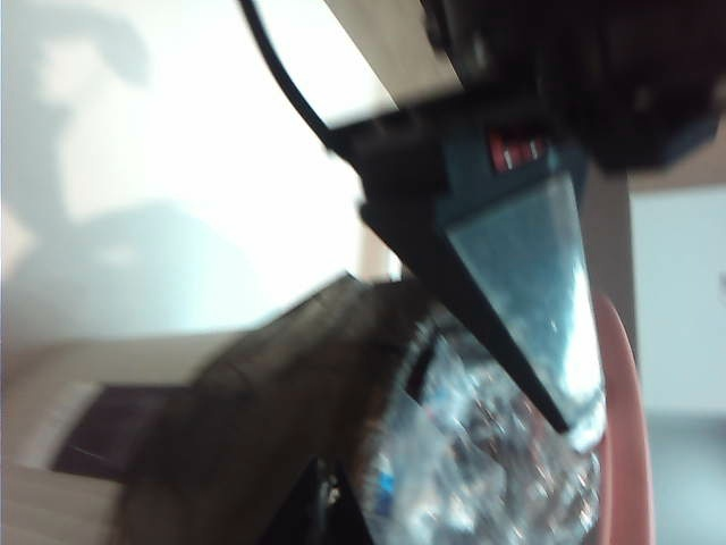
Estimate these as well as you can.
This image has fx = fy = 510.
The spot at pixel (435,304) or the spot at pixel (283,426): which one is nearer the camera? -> spot at pixel (283,426)
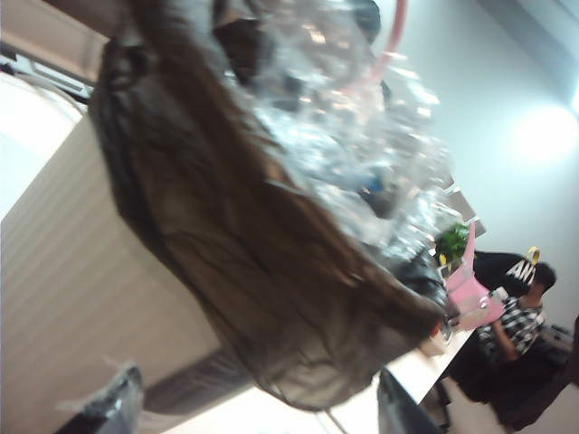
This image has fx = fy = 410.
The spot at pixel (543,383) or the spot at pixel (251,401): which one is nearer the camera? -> spot at pixel (251,401)
